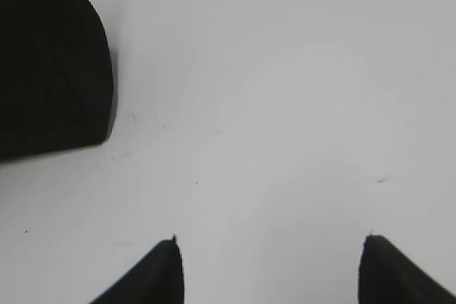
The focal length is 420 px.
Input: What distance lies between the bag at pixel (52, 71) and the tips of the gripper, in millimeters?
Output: 339 mm
